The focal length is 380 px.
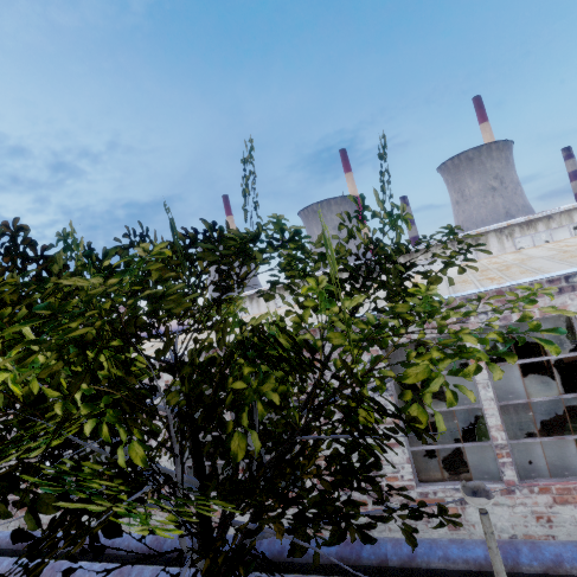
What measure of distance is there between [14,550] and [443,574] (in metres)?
10.8

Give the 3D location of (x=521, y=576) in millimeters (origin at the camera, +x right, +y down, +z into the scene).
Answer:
(3373, 4165, 5720)

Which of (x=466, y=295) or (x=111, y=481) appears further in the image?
(x=466, y=295)

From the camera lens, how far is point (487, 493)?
3.97 m

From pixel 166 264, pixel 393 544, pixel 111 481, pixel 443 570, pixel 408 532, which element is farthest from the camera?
pixel 393 544

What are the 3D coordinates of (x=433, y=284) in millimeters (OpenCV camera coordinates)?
(1402, -41, 3734)

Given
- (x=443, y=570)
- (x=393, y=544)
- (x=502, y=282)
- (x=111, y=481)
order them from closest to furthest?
(x=111, y=481) < (x=443, y=570) < (x=393, y=544) < (x=502, y=282)

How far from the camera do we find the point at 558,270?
7.54 m

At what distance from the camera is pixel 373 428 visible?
247 centimetres

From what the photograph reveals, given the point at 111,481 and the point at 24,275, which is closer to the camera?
the point at 24,275

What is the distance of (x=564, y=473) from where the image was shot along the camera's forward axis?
9656mm

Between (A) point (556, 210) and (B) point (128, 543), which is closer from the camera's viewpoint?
(B) point (128, 543)

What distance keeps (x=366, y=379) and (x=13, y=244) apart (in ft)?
11.8

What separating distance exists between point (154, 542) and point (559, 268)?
407 inches

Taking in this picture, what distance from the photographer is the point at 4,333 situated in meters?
1.81

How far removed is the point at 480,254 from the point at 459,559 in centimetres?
2541

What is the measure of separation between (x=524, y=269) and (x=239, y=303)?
301 inches

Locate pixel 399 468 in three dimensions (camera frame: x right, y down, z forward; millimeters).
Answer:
(2451, 3978, 8599)

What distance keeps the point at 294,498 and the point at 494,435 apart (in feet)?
22.0

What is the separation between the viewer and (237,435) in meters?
3.06

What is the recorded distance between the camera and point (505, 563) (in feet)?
19.1

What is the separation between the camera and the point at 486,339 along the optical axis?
2412 millimetres

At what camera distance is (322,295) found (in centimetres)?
360
